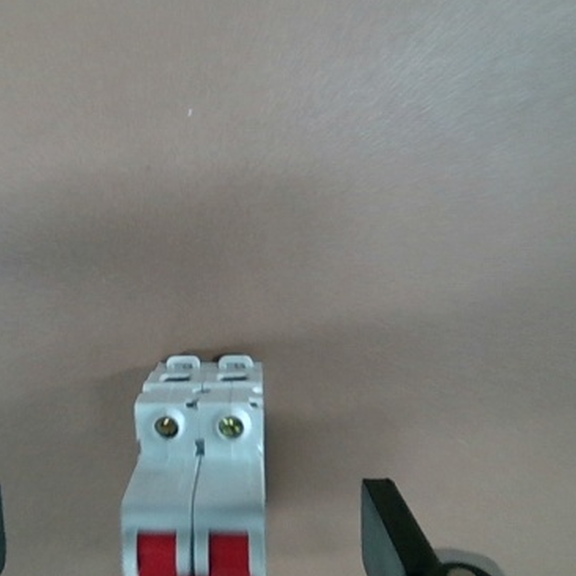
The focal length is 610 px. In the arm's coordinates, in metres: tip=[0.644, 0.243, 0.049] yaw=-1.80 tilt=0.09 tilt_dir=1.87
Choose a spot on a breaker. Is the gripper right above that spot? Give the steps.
Breaker: pixel (192, 507)
Spot straight below the gripper: (182, 491)
Offset right in the image ~ 0.003 m
Offset up in the image ~ -0.001 m
Image right, in the arm's axes = (cos(yaw), sin(yaw)) = (cos(-1.80), sin(-1.80)) = (-0.227, -0.974)
Image up, in the arm's axes = (-sin(yaw), cos(yaw)) = (0.974, -0.227)
Move = offset right * image right + offset up * image up = 0.003 * (-0.227, -0.974) + (-0.001) * (0.974, -0.227) = (-0.002, -0.003) m
Target = tip + move = (0.644, 0.243) + (-0.002, -0.003) = (0.642, 0.240) m
Distance to move = sqrt((-0.002)**2 + (-0.003)**2) = 0.004 m
Lined up (within 0.02 m)? 0.004 < 0.02, so yes
